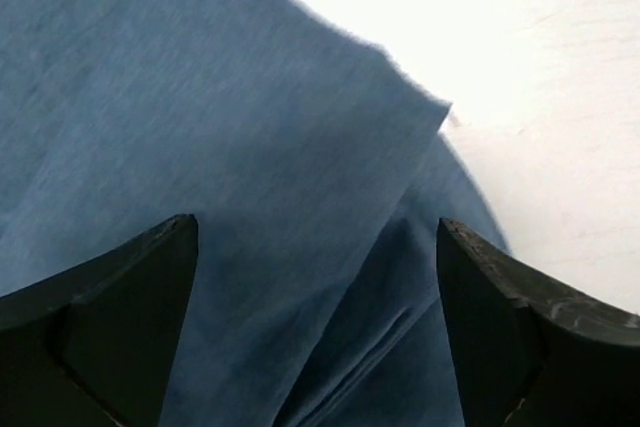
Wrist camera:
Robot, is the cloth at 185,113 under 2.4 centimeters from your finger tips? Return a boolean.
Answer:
False
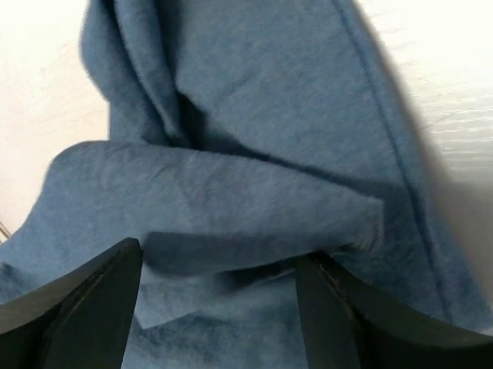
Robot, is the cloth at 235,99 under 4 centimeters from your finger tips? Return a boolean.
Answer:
False
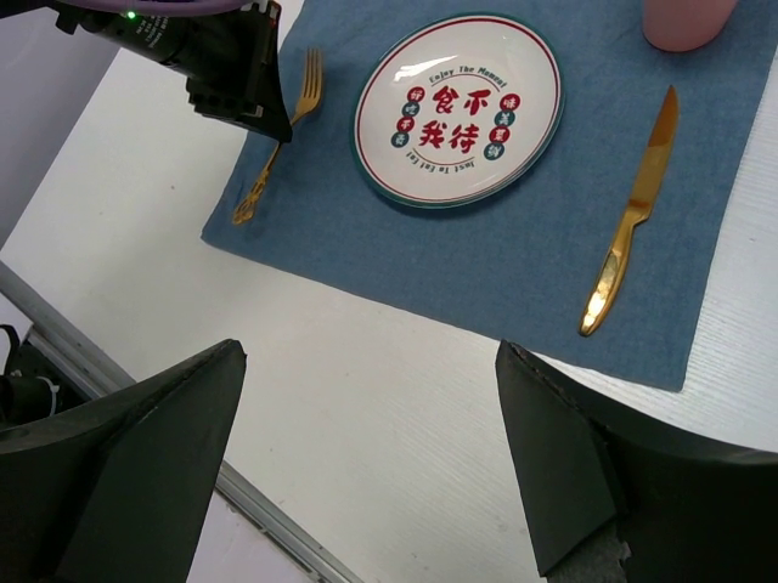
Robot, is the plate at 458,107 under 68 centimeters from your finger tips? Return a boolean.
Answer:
True
